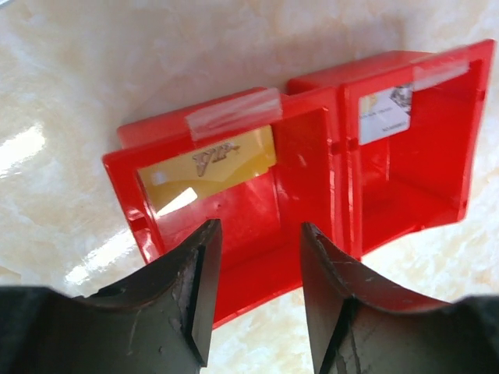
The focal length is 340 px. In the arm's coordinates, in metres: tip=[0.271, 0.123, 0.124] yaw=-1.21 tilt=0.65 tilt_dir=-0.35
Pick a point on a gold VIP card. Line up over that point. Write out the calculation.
Gold VIP card: pixel (196, 174)
Where the gripper would land: (196, 168)
Offset right in the image ~ -0.001 m
Offset up in the image ~ -0.005 m
Image right, in the arm's axes = (cos(yaw), sin(yaw)) = (cos(-1.21), sin(-1.21)) = (0.353, -0.936)
Image up, in the arm's axes = (-sin(yaw), cos(yaw)) = (0.936, 0.353)
Move = offset right * image right + offset up * image up = -0.001 * (0.353, -0.936) + (-0.005) * (0.936, 0.353) = (-0.005, -0.001) m
New position = tip + move = (0.271, 0.123) + (-0.005, -0.001) = (0.266, 0.122) m
Length of the move = sqrt((-0.005)**2 + (-0.001)**2) = 0.005 m
Already lined up (within 0.02 m)? 0.005 < 0.02, so yes
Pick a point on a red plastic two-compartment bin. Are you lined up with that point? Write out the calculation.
Red plastic two-compartment bin: pixel (355, 185)
Where the gripper would land: (196, 168)
Offset right in the image ~ 0.079 m
Offset up in the image ~ -0.002 m
Image right, in the arm's axes = (cos(yaw), sin(yaw)) = (cos(-1.21), sin(-1.21)) = (0.353, -0.936)
Image up, in the arm's axes = (-sin(yaw), cos(yaw)) = (0.936, 0.353)
Move = offset right * image right + offset up * image up = 0.079 * (0.353, -0.936) + (-0.002) * (0.936, 0.353) = (0.026, -0.075) m
New position = tip + move = (0.271, 0.123) + (0.026, -0.075) = (0.297, 0.048) m
Length of the move = sqrt(0.026**2 + (-0.075)**2) = 0.079 m
Lined up (within 0.02 m)? 0.079 >= 0.02, so no
